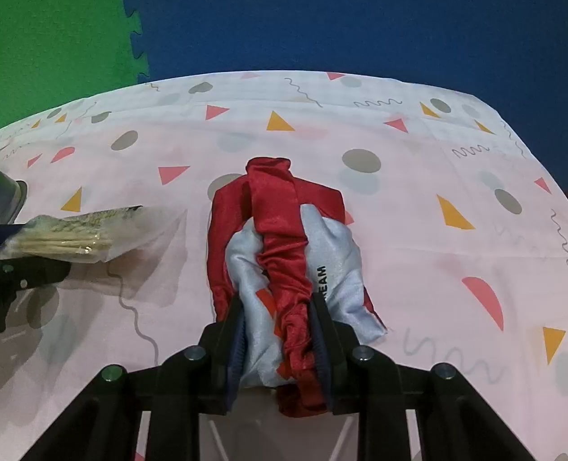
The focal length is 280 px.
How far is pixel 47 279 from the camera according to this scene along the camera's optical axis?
122 millimetres

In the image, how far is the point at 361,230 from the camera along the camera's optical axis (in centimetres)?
16.0

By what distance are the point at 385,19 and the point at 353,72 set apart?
0.096m

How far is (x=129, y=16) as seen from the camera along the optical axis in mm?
268

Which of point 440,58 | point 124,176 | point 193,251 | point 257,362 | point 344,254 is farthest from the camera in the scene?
point 440,58

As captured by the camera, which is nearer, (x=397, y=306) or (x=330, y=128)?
(x=397, y=306)

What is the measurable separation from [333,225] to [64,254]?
0.131 meters

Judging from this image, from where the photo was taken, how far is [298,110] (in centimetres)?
26.1

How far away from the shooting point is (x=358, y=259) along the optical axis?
5.15 inches

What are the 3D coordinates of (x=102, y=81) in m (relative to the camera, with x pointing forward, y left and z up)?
(0.337, 0.300, 0.248)

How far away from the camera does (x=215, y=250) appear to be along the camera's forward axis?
13.2 centimetres

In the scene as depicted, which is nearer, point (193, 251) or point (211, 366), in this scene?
point (211, 366)

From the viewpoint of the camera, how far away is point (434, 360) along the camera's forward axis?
108mm

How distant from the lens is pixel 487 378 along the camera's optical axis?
9.7 centimetres

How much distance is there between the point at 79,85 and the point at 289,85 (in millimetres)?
371

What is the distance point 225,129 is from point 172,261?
14.3cm

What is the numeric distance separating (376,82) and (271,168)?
0.962 ft

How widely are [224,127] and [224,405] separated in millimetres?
232

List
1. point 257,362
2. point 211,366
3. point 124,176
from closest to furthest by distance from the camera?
point 211,366 < point 257,362 < point 124,176

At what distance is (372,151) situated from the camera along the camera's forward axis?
0.217m

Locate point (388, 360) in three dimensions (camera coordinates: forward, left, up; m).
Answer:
(0.073, -0.032, -0.039)

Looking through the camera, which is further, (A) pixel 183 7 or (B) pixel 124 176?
(A) pixel 183 7

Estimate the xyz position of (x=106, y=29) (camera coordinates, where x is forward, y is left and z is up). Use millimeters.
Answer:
(275, 271, 311)
